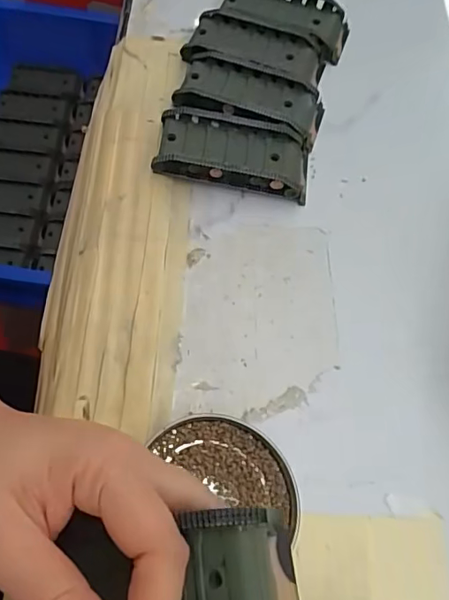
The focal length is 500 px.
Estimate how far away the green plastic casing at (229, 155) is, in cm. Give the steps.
Endpoints: (160, 136), (307, 169)
True span: about 9.5 cm
Apparent span = sqrt((307 - 160)^2 + (169 - 136)^2) = 151 px
Depth = focal length * true span / apparent span = 500 * 9.5 / 151 = 31.5 cm
